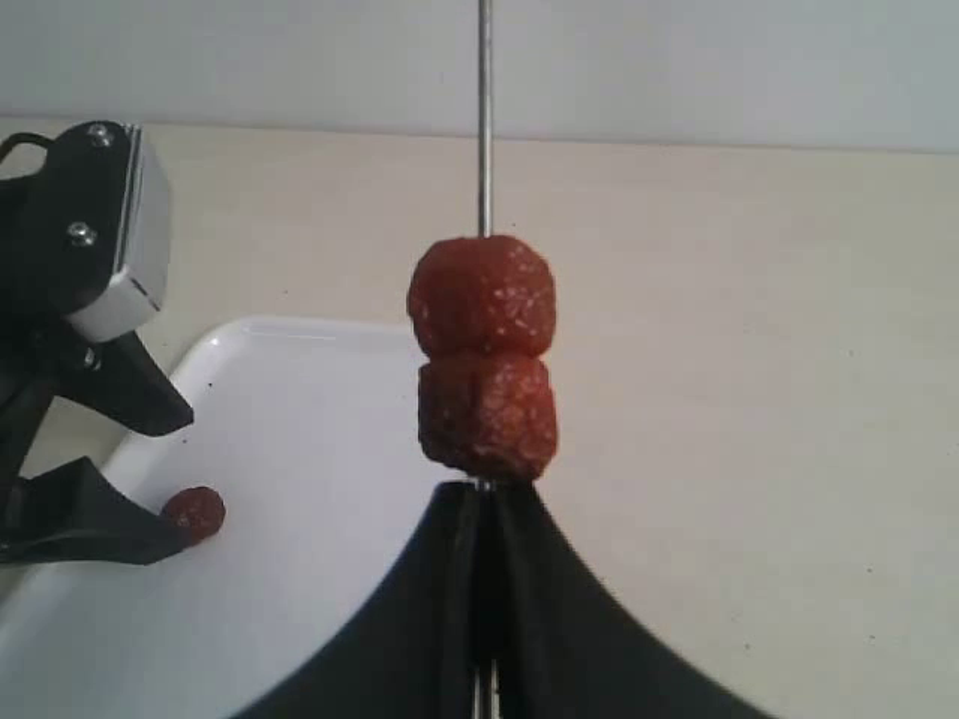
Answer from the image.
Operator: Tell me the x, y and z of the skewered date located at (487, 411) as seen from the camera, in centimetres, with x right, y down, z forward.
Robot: (0.1, 1.1, 10.4)
